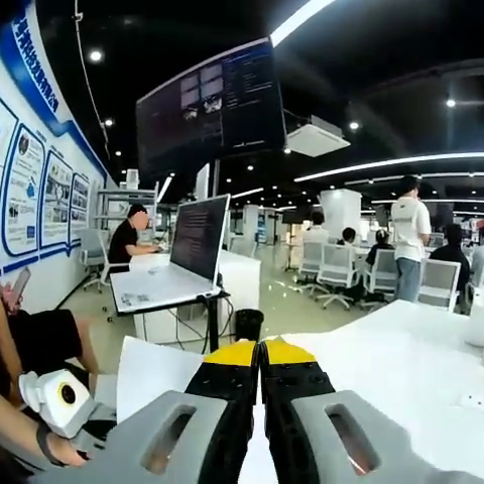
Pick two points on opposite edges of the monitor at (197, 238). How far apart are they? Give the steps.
Physical size ≈ 21.8 cm
Edge pixels: (192, 272), (204, 200)
Apparent size = √((204 - 192)² + (272 - 200)²) = 73 px
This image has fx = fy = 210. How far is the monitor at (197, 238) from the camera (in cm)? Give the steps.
Distance from the camera = focal length × physical size / apparent size = 210 × 21.8 / 73 = 62.7 cm
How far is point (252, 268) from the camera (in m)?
1.967
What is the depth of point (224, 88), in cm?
47.2
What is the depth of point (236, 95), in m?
0.467
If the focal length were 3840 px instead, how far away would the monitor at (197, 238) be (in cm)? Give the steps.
Distance from the camera = focal length × physical size / apparent size = 3840 × 21.8 / 73 = 1146.7 cm
